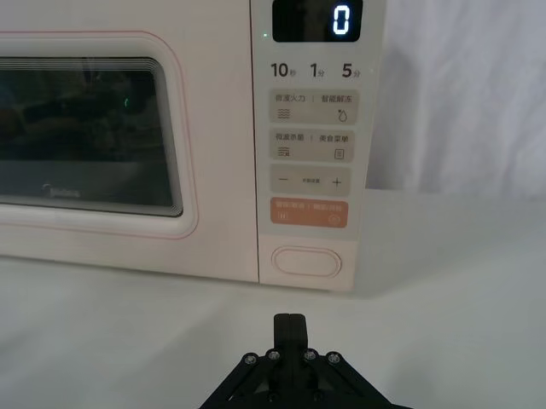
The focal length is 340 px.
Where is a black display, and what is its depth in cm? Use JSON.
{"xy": [300, 20], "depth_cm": 19.9}
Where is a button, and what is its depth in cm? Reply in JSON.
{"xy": [291, 260], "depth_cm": 27.9}
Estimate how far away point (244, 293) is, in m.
0.305
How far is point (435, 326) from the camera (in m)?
0.272
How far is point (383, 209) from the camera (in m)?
0.451
